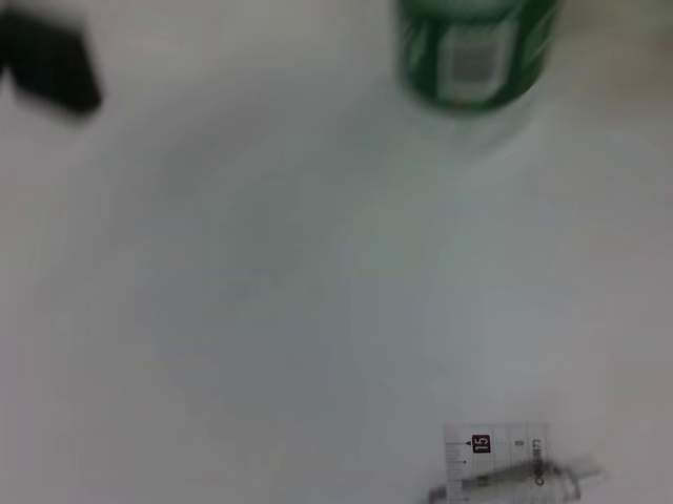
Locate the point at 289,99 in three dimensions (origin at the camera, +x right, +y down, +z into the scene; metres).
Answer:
(-0.025, -0.073, 0.301)

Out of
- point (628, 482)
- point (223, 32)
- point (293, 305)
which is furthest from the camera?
point (223, 32)

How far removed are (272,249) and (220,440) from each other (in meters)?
0.08

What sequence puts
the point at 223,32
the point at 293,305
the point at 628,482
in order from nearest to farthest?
the point at 628,482 → the point at 293,305 → the point at 223,32

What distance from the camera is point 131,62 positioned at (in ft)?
1.06

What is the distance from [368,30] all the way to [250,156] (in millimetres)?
85

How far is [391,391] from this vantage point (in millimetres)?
245

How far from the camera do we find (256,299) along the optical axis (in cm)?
26.7

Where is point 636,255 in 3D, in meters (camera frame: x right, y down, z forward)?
(0.114, 0.001, 0.250)

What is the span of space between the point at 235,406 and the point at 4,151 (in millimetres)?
178

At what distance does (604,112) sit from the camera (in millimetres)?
274

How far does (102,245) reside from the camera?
288mm

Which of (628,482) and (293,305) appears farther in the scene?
(293,305)

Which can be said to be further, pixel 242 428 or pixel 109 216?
pixel 109 216

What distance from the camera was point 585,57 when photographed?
0.934 ft

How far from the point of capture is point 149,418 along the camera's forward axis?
25.5 cm

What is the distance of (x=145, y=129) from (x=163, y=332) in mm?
103

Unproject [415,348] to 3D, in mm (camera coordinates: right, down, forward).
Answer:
(28, 37, 249)

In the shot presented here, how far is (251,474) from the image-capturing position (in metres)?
0.24

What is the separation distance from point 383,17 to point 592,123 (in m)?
0.11

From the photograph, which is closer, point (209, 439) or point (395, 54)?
point (209, 439)

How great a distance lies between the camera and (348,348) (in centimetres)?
25.3

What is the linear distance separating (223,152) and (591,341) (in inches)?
6.99
